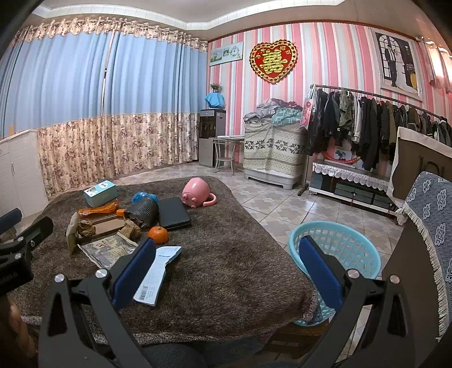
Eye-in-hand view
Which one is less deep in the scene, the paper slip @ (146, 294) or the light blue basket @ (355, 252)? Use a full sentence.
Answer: From the camera's viewpoint, the closer of the paper slip @ (146, 294) and the light blue basket @ (355, 252) is the paper slip.
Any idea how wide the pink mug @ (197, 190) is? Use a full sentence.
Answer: The width across the pink mug @ (197, 190) works out to 8.6 centimetres.
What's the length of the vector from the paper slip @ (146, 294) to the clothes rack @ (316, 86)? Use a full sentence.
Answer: The actual distance between the paper slip @ (146, 294) and the clothes rack @ (316, 86) is close to 237.5 centimetres.
